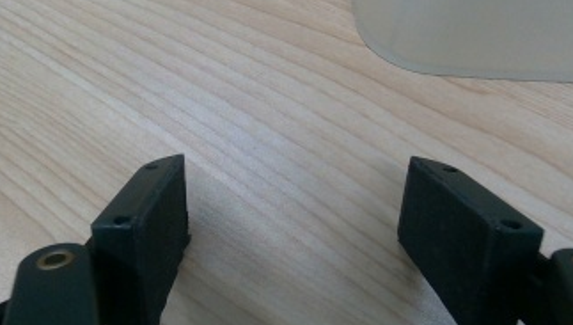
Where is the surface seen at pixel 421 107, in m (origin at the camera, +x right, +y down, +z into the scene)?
(0.045, -0.018, 0.133)

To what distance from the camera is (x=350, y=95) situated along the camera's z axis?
134 mm

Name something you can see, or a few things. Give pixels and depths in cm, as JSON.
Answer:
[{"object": "tub", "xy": [492, 9], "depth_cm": 14.5}, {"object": "tabletop", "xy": [15, 71], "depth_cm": 13.1}]

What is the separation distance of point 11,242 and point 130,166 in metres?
0.04

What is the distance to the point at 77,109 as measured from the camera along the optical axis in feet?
0.41

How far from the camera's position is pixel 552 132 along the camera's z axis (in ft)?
0.43

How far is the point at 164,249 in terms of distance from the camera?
0.245 feet

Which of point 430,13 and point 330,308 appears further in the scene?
point 430,13

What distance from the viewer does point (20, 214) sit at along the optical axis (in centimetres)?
10.4

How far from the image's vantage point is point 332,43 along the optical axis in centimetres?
14.6

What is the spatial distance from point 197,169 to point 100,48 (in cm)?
6.5

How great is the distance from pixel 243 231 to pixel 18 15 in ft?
0.42

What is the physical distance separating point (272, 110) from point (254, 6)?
0.05 m

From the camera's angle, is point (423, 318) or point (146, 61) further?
point (146, 61)

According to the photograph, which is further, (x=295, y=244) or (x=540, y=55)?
(x=540, y=55)

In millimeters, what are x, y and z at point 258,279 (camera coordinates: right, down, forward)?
(-8, 31, 100)

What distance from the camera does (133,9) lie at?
150 millimetres

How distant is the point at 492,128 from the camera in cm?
13.0
